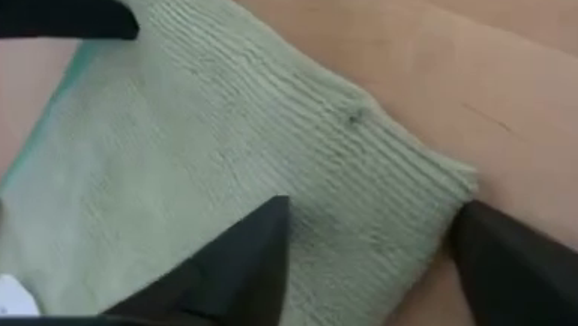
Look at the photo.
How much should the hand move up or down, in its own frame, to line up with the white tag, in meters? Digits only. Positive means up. -0.080
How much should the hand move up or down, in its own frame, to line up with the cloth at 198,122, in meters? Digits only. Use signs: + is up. +0.004
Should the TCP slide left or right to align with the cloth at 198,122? left
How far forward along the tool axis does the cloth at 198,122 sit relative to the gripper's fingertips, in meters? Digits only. 0.050
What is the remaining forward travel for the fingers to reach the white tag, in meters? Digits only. 0.065
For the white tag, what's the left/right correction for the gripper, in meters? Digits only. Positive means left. +0.143
